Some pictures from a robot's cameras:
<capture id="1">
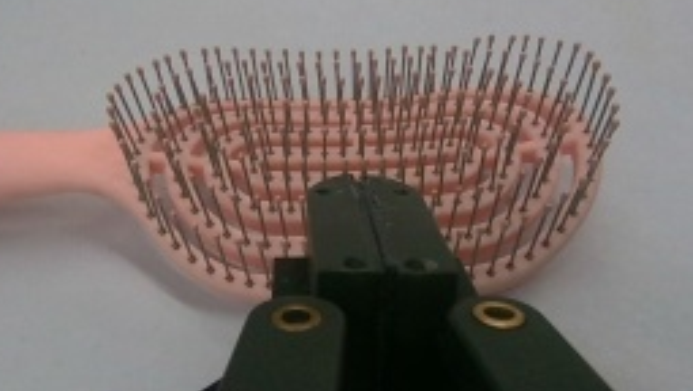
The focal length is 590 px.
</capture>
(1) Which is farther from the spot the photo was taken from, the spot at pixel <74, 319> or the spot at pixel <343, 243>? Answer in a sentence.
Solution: The spot at pixel <74, 319> is deeper.
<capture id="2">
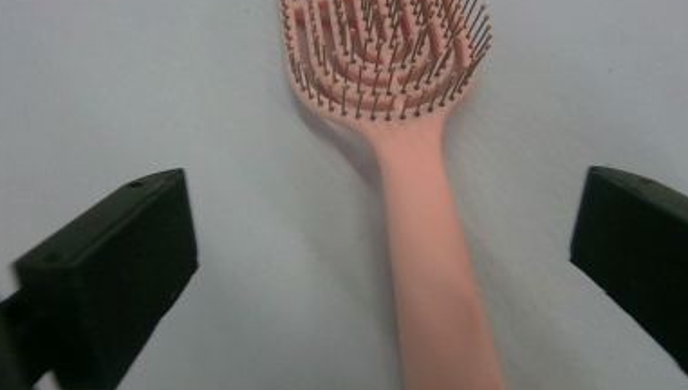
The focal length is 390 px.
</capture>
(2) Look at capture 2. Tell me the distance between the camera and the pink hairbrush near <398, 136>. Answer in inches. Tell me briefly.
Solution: Looks like 4.8 inches.
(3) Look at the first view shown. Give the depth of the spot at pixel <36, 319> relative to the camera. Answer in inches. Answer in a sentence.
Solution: The camera is 5.7 inches from the spot at pixel <36, 319>.
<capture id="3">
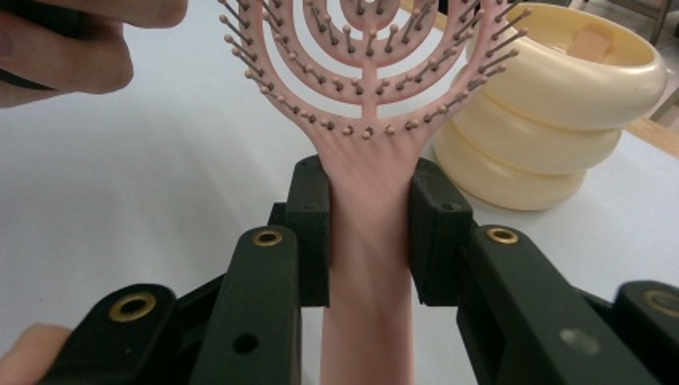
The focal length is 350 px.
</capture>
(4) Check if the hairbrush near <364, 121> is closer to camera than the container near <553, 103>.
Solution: yes
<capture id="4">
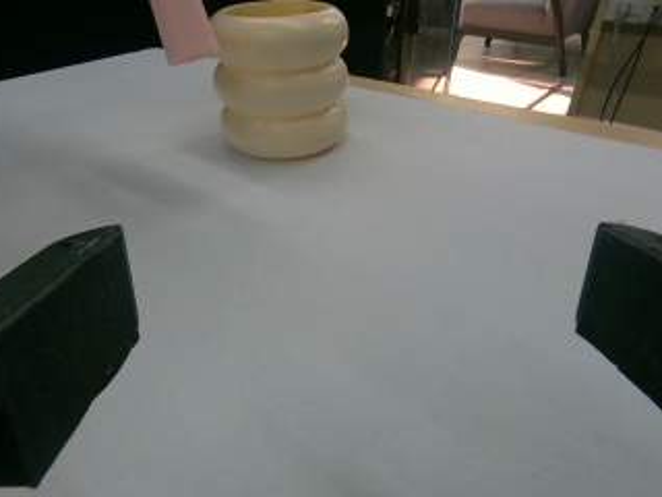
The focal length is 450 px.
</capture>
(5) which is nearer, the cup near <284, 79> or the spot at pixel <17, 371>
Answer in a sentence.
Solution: The closer one is the spot at pixel <17, 371>.
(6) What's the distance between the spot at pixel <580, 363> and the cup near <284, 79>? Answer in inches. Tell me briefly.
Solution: Best guess: 9.6 inches.
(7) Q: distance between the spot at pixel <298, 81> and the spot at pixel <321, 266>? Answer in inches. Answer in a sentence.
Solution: It's about 5.8 inches.
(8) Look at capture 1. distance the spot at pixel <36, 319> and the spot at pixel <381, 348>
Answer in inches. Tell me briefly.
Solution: 4.1 inches
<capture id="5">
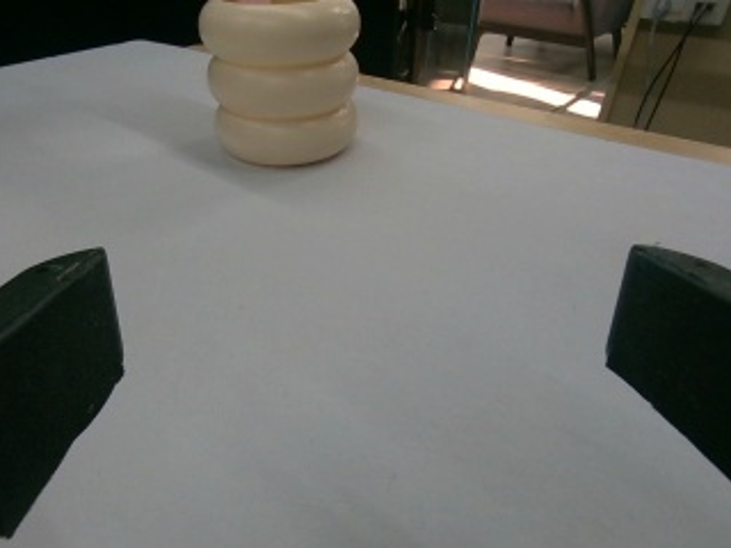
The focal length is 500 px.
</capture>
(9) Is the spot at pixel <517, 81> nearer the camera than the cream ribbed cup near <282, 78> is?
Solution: no
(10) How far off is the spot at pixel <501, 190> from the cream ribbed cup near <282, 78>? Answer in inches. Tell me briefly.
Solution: 6.0 inches or so.
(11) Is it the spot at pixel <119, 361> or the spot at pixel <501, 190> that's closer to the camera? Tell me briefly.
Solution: The spot at pixel <119, 361>, I think.
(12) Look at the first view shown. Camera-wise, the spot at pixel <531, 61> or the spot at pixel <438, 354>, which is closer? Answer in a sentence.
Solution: The spot at pixel <438, 354> is nearer.
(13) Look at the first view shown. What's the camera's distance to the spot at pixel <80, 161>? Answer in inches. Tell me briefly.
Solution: Approximately 5.9 inches.
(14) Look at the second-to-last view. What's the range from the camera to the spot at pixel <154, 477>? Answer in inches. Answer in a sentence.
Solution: I'd say 5.8 inches.
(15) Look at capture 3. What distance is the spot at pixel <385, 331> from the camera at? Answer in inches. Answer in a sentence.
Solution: It's about 3.8 inches away.
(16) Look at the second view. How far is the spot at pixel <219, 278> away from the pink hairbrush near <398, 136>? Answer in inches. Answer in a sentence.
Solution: That's roughly 3.1 inches.
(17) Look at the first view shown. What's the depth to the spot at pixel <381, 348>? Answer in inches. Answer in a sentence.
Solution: The depth is 3.3 inches.
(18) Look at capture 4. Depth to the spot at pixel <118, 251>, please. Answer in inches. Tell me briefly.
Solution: About 3.3 inches from the camera.
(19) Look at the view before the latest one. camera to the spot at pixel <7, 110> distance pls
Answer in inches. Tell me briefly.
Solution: Roughly 17.8 inches.
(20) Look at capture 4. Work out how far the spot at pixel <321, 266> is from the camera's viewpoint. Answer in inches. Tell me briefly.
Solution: 9.3 inches.
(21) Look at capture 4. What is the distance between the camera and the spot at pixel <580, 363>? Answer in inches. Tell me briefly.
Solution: Depth: 7.1 inches.
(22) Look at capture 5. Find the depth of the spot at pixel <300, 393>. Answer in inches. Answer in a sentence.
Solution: It's 7.1 inches away.
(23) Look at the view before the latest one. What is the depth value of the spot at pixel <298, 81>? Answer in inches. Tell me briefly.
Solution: Roughly 12.3 inches from the viewpoint.
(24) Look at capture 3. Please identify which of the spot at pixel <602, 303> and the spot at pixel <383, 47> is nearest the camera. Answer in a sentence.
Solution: The spot at pixel <602, 303> is nearer.
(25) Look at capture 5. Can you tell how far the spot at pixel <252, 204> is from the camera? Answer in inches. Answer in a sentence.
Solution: The spot at pixel <252, 204> sits about 11.5 inches away.
